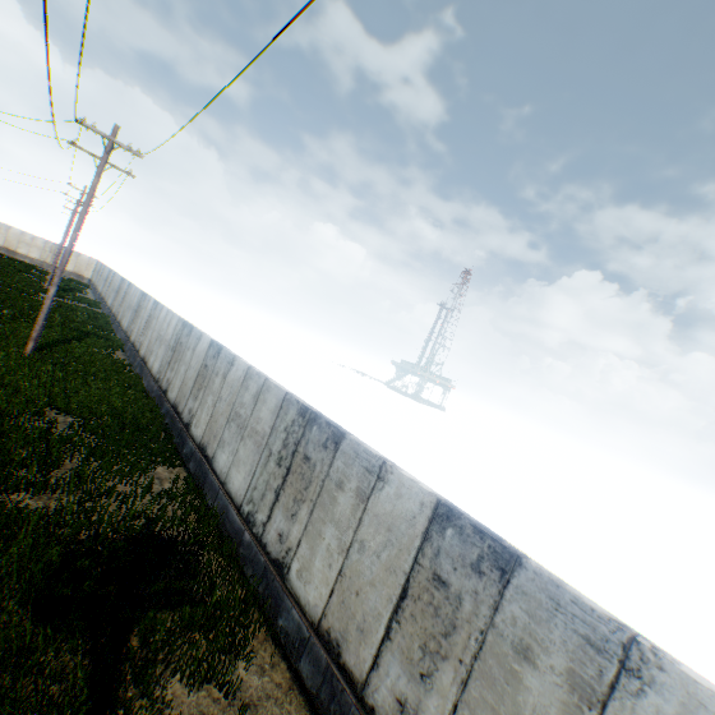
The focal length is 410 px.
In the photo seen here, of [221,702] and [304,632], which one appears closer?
[221,702]

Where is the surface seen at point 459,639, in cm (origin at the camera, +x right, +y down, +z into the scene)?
(120, 333, 465)

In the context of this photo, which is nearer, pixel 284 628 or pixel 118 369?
pixel 284 628

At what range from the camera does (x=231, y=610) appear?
7037 millimetres

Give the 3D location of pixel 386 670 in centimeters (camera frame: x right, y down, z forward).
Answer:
(39, 415, 525)

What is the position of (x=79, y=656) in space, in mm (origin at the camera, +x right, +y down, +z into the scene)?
(-3745, 4074, 5584)

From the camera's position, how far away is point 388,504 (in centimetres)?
608

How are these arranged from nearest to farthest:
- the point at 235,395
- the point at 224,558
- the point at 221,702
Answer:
the point at 221,702
the point at 224,558
the point at 235,395

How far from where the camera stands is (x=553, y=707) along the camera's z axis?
376 centimetres

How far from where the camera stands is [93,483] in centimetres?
964

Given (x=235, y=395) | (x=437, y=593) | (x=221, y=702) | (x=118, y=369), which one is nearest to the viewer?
(x=437, y=593)

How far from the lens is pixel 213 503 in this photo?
33.9 feet

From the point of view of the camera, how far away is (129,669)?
18.1ft

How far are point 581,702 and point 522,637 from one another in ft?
2.24

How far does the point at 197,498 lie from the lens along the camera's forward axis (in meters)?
10.9

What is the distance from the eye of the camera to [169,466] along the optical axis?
1197 cm

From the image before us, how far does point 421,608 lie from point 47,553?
616 cm

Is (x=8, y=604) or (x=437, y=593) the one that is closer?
(x=437, y=593)

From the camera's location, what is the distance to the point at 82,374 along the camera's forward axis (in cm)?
1637

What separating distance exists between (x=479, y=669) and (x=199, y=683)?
3.97 metres

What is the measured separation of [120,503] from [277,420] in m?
4.10

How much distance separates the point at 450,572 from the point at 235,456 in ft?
22.2

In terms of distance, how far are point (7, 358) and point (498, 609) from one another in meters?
17.6
